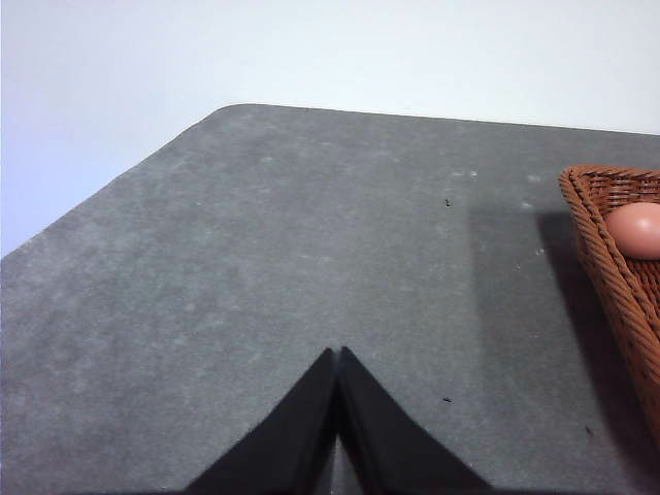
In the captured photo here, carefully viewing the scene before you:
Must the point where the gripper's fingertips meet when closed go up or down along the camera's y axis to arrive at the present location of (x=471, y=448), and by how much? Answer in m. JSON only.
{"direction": "down", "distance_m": 0.074}

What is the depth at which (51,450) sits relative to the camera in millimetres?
236

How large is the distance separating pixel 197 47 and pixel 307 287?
1.729 ft

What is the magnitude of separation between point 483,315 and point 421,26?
477mm

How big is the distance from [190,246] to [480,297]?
239 millimetres

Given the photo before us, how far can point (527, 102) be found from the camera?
2.227 feet

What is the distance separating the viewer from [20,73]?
2.554 feet

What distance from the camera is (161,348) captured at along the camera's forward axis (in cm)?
29.8

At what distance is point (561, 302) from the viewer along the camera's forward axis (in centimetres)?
34.5

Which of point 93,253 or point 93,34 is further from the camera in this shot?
point 93,34

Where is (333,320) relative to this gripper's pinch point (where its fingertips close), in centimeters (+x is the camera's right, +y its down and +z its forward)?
(-0.4, 2.0, 20.1)

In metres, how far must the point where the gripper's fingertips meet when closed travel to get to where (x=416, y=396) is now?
0.164

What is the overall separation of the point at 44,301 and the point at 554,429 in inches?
13.34

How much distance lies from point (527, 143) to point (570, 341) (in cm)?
38.9

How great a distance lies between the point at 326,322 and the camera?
322mm

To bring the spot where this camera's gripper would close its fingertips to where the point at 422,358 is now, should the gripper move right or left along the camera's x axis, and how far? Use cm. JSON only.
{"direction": "right", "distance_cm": 5.2}

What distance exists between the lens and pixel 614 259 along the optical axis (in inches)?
10.94

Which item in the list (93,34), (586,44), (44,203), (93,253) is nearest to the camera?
(93,253)

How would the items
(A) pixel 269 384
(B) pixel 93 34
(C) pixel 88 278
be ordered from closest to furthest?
(A) pixel 269 384 < (C) pixel 88 278 < (B) pixel 93 34

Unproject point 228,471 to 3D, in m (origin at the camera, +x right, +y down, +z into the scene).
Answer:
(-0.017, 0.034, 0.072)

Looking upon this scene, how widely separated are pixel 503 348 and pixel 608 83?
525mm

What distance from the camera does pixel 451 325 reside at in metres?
0.322

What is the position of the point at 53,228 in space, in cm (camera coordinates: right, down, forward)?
(-25.3, -1.7, 41.9)

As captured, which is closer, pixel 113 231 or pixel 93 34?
pixel 113 231

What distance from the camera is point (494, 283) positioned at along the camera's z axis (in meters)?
0.363

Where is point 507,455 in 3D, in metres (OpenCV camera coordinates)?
(0.087, 0.106, 0.240)
